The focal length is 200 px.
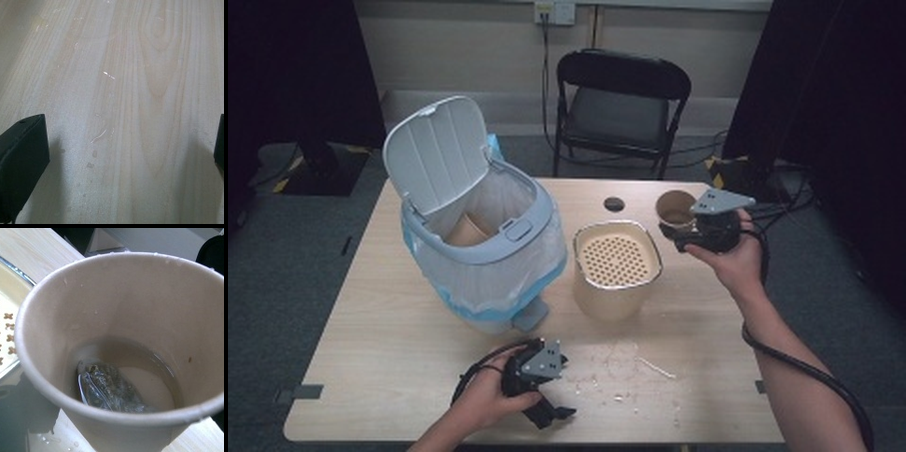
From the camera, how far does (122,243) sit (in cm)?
166.3

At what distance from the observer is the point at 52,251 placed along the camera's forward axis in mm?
434

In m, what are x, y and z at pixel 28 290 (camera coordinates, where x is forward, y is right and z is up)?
(0.151, -0.063, 0.037)

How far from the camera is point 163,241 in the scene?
1.427 m

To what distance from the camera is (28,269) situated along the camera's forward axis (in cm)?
36.9

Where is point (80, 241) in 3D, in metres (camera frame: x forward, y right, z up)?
(1.410, -0.219, 0.689)

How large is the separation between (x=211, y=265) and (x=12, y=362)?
81.8 cm

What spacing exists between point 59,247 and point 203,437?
1.496 feet

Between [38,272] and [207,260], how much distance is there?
0.649m

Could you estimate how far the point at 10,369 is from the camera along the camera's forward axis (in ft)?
0.416

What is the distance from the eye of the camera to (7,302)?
16.3 centimetres

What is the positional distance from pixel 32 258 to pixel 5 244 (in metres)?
0.061

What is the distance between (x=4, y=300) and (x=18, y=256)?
10.71 inches

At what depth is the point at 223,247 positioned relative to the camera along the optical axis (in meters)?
0.679

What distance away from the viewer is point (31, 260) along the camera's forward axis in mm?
389

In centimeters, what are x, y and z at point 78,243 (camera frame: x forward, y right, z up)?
(143.3, -24.3, 68.6)

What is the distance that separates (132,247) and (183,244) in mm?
424

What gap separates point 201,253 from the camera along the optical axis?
2.513 ft
